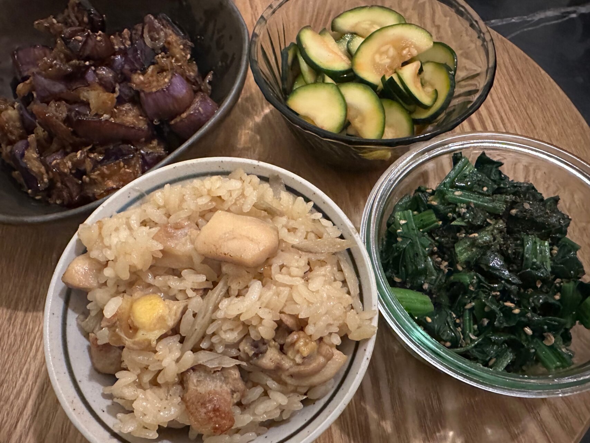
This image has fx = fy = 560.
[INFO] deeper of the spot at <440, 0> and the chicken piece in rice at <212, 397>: The spot at <440, 0>.
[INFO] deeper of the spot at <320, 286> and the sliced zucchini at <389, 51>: The sliced zucchini at <389, 51>.
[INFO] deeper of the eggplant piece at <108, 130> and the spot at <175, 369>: The eggplant piece at <108, 130>.
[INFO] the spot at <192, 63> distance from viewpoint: 29.0 cm.
